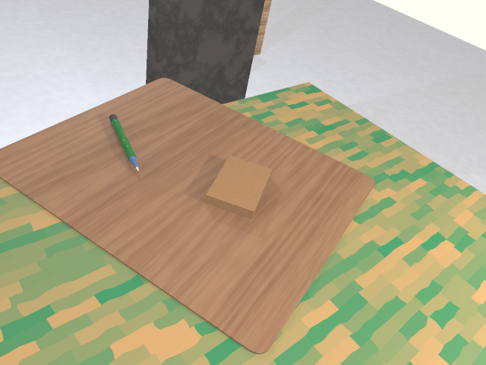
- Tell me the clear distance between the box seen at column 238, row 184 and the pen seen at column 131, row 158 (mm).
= 90
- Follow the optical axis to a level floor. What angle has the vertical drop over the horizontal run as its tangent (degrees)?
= 39
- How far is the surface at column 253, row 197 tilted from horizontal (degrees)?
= 0
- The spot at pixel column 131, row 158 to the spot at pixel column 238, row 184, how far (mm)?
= 137
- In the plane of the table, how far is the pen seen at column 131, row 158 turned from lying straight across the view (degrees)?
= 63
